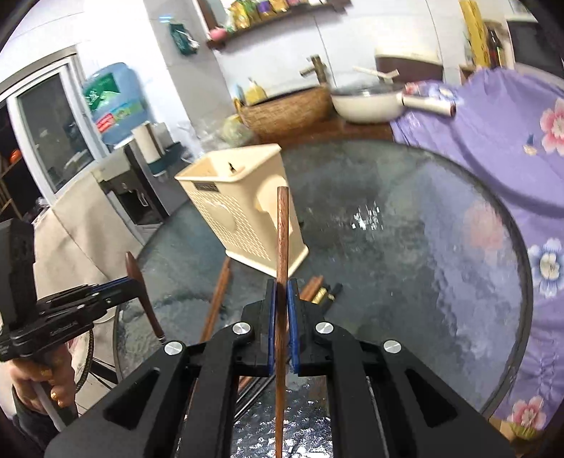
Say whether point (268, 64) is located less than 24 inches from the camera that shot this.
No.
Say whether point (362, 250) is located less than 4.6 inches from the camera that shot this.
No.
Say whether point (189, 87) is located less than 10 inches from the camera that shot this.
No.
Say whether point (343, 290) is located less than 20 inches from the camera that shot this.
Yes.
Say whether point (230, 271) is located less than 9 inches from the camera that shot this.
No.
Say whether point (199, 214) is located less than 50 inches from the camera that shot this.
Yes.
